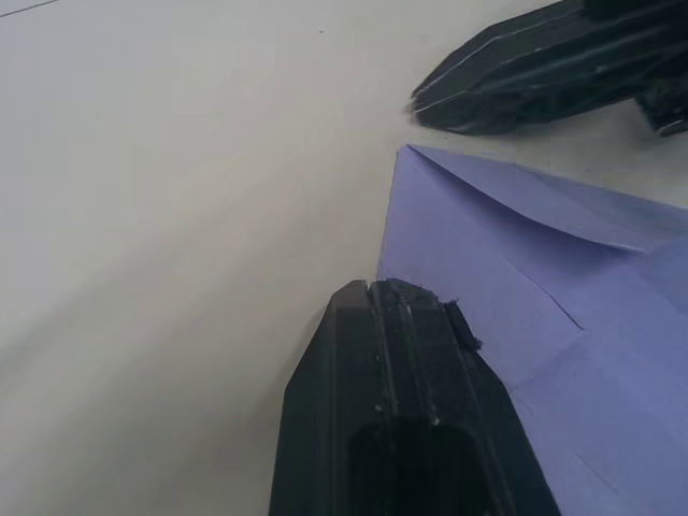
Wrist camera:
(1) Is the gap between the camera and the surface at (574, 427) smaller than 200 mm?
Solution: Yes
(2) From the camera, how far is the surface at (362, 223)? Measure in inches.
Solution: Depth: 5 in.
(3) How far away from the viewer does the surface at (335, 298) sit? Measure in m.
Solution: Roughly 0.08 m.
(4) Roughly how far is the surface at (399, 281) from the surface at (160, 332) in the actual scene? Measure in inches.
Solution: ~2 in
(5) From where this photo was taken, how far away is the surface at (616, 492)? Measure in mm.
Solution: I'd say 79 mm.
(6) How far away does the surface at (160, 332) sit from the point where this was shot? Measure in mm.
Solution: 97 mm or so.
